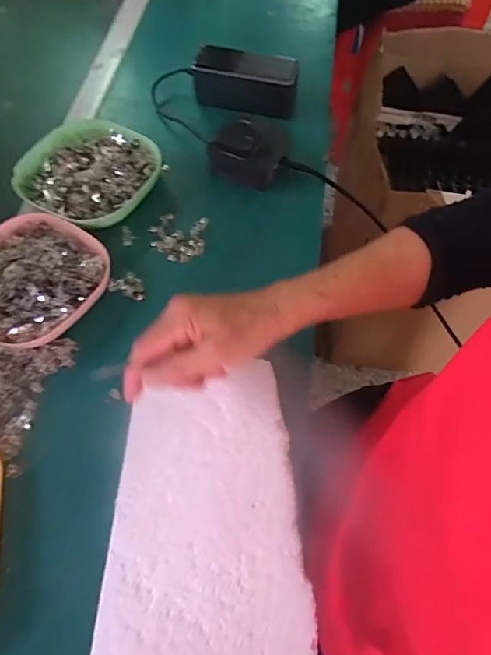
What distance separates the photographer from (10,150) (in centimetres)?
73.3

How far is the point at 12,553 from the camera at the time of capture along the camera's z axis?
0.343 meters

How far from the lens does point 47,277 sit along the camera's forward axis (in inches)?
16.65

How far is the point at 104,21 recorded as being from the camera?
80.2 cm

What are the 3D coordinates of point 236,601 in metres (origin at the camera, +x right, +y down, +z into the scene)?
(-0.005, 0.197, 0.306)

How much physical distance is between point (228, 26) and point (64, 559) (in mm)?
764

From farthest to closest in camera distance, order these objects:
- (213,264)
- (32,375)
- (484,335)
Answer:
(213,264), (32,375), (484,335)

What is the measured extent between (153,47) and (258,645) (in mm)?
770

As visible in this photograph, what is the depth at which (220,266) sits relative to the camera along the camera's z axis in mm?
477

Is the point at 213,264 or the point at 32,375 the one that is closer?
the point at 32,375

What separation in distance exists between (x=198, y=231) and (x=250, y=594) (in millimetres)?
351

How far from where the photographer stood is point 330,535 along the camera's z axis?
1.416 ft

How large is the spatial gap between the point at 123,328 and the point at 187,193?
182 mm

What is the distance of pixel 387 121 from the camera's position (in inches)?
39.42

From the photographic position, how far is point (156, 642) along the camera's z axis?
0.294 meters

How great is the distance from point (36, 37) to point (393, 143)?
26.23 inches

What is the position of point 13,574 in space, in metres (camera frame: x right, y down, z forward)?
(-0.175, 0.189, 0.337)

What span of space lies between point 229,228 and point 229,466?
0.871 ft

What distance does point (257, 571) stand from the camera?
1.033 feet

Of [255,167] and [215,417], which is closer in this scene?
[215,417]

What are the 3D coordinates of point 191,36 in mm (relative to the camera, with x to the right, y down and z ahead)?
(-81, -457, 708)

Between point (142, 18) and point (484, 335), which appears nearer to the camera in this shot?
point (484, 335)

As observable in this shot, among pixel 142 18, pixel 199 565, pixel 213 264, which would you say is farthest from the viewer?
pixel 142 18
